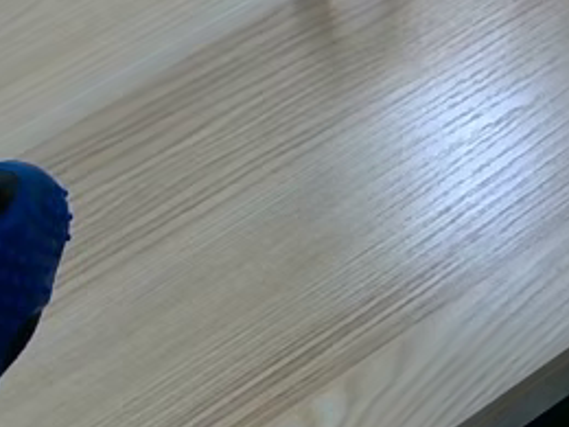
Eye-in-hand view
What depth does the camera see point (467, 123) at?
33.5 cm
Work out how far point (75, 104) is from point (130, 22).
4.9 cm
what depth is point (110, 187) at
36.1 cm
